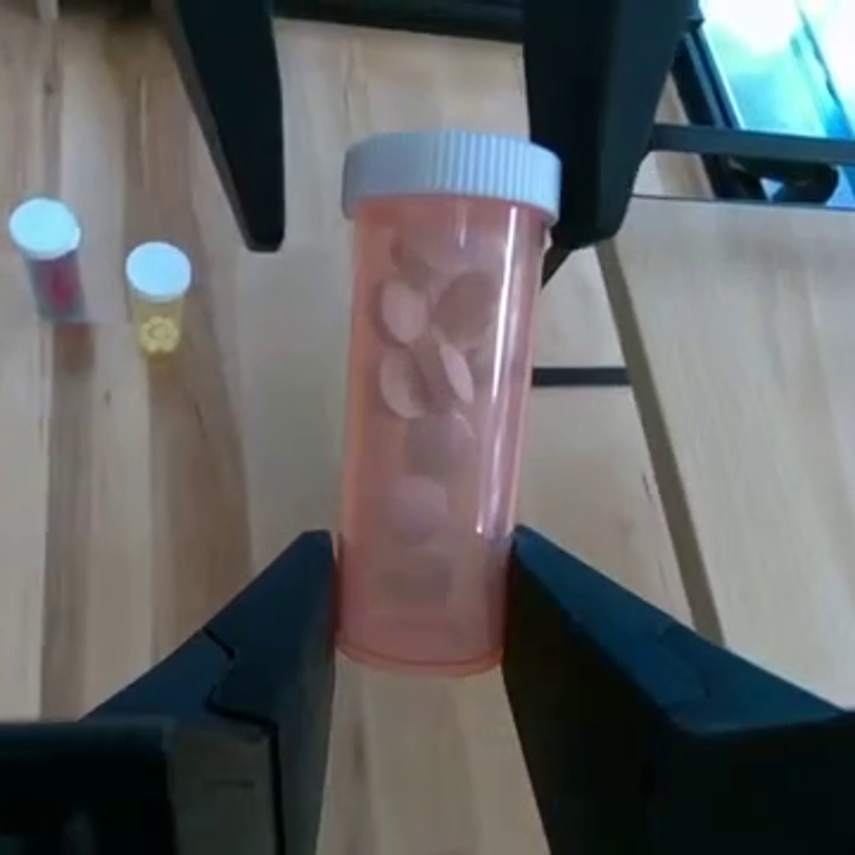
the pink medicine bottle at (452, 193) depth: 97 millimeters
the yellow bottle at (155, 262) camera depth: 324 millimeters
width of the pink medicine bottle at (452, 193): 24 millimeters
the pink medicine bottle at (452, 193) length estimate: 69 millimeters
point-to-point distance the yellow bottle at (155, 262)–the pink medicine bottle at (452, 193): 249 millimeters
